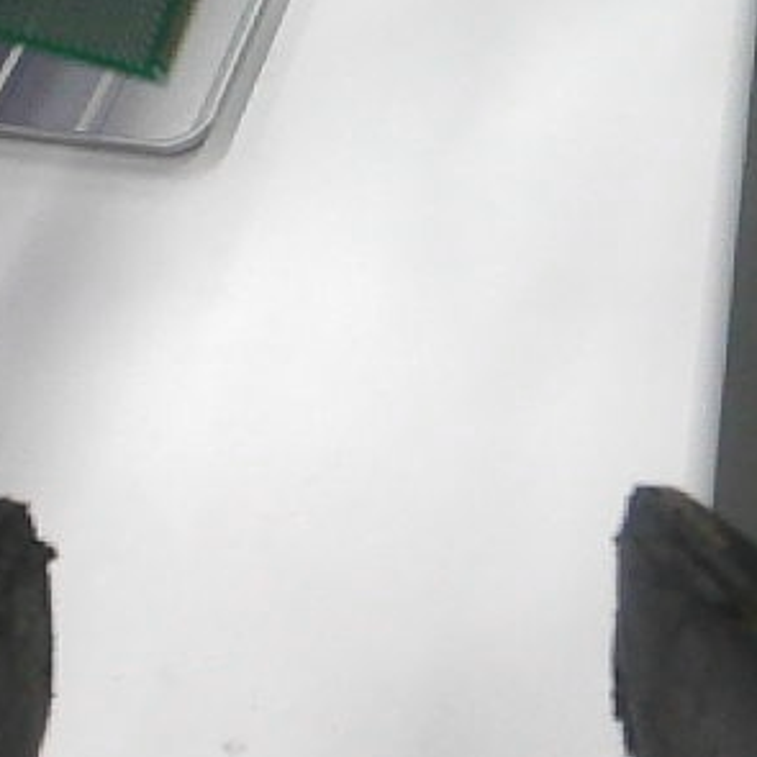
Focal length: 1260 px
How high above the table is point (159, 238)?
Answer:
0.0 centimeters.
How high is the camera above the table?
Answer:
33.0 centimeters.
